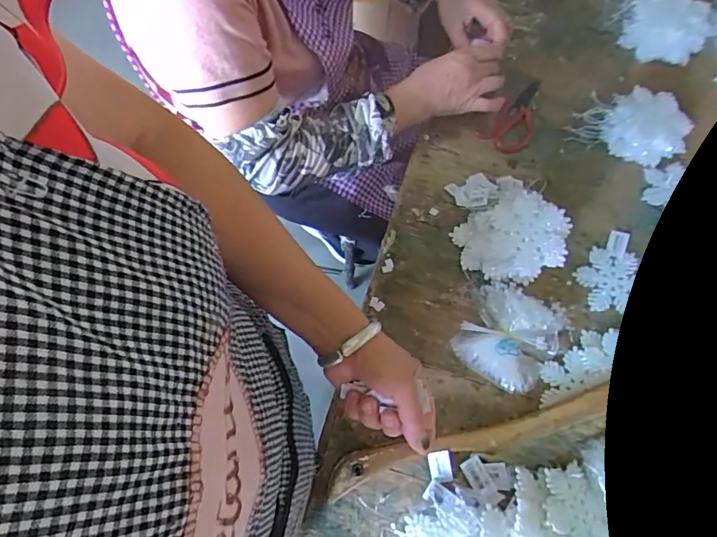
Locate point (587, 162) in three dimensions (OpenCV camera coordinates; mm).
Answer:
(307, -142, 636)

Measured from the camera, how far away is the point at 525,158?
2.113 feet

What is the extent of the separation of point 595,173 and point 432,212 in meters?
0.225

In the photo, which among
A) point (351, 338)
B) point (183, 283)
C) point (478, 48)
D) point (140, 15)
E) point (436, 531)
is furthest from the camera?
point (478, 48)

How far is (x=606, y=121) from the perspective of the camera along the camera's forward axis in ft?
2.063

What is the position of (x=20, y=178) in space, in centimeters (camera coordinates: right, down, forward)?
(-10.2, -2.7, 14.4)

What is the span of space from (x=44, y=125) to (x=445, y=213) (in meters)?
0.512

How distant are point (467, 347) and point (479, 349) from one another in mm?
14

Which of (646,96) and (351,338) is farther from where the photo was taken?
(646,96)

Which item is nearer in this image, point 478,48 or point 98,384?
point 98,384

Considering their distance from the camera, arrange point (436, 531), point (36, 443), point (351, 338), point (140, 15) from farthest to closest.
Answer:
point (140, 15) → point (436, 531) → point (351, 338) → point (36, 443)

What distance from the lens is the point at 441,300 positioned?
0.574 metres

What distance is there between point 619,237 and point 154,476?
1.973ft

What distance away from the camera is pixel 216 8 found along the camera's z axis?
0.453 m

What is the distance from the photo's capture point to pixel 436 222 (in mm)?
613

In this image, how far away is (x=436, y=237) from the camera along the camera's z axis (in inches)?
23.71

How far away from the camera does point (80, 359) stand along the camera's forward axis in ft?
0.454

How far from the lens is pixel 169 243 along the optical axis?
18.3 centimetres

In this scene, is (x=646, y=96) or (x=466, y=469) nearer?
(x=466, y=469)

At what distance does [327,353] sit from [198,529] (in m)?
0.214

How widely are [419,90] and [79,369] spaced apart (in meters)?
0.548

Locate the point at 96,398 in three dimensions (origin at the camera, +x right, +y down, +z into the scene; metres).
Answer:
(-0.076, 0.038, 0.138)

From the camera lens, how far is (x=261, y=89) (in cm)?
51.6
